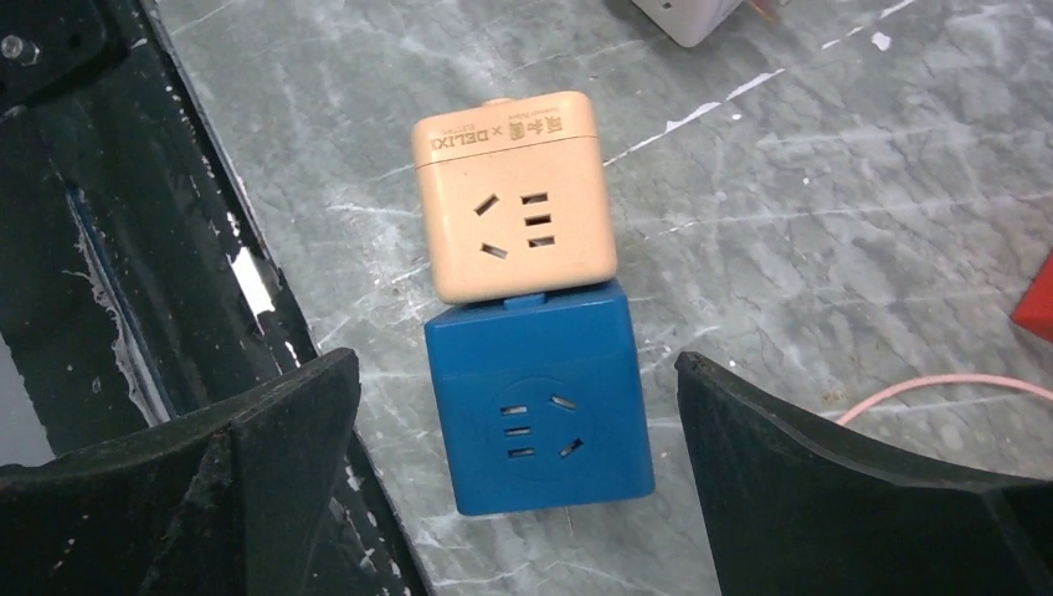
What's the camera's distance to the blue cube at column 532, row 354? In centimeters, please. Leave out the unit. 15.0
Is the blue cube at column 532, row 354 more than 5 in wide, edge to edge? no
